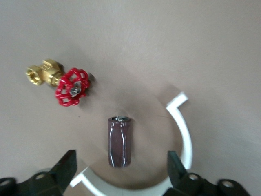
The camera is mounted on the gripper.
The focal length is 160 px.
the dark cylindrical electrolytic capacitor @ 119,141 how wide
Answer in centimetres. 3.1 cm
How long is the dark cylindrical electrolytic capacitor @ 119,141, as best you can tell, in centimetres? 6.5 cm
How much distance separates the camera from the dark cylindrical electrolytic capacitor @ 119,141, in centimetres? 20.0 cm
